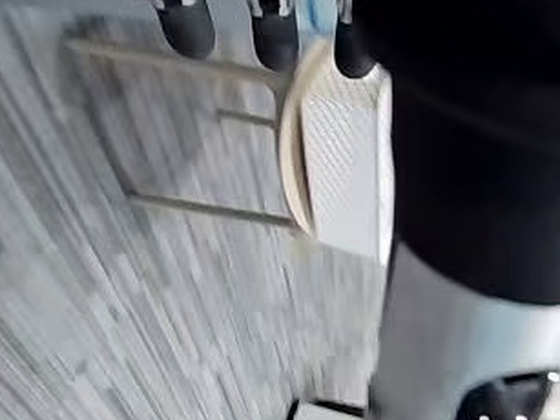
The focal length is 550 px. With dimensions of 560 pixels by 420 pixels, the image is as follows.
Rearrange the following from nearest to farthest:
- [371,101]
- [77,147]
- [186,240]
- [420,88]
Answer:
[420,88], [371,101], [77,147], [186,240]

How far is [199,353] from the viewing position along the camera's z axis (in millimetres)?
1631

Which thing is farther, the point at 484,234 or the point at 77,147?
the point at 77,147

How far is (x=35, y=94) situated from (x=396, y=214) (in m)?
0.95

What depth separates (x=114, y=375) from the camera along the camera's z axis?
49.55 inches

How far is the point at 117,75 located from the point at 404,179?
3.604 feet

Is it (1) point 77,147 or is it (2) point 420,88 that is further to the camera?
(1) point 77,147

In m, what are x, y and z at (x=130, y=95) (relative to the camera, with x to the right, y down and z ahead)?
(-0.299, -0.231, 1.132)

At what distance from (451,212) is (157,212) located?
1268mm

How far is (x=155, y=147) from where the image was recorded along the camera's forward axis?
1247 millimetres

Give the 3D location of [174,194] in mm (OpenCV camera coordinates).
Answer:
(-252, -39, 1349)

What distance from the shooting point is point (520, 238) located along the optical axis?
2.37 inches

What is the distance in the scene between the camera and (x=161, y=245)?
1.34 meters

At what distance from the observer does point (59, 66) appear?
95.0 cm

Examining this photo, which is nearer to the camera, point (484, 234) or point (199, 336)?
point (484, 234)

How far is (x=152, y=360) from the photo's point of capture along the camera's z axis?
1396 mm

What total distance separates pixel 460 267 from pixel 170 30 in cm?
12.9

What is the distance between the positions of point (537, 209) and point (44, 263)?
3.444ft

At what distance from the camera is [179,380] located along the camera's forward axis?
1.55 meters

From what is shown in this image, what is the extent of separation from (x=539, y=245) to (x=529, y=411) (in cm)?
3.2

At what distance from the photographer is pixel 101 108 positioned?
1.06 m

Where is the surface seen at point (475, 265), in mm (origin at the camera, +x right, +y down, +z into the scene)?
(24, 7, 66)

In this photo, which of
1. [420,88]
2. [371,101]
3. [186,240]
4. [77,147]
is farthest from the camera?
[186,240]
